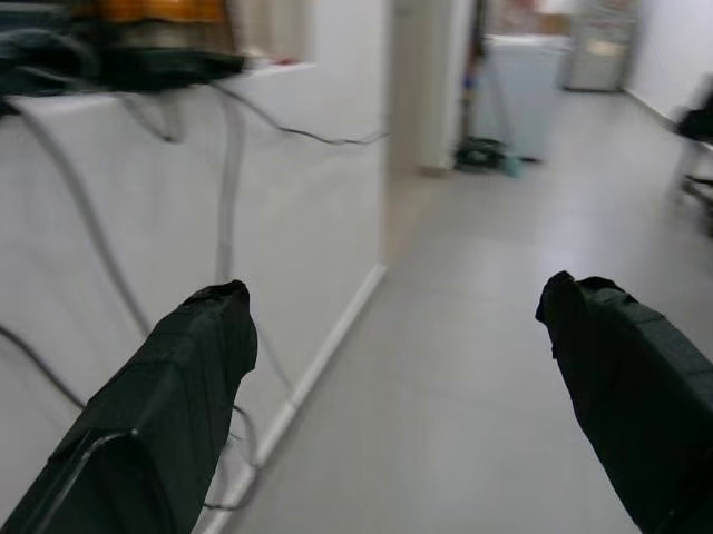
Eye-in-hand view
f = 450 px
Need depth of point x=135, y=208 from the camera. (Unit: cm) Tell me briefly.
Depth: 51.4 centimetres.
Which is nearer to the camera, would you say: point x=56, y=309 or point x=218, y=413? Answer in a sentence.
I'd say point x=218, y=413.
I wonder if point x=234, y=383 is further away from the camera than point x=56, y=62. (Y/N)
N
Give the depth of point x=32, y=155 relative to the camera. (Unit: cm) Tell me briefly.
Roughly 39.9 centimetres from the viewpoint.
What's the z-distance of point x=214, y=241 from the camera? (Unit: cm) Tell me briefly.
Roughly 66.8 centimetres.
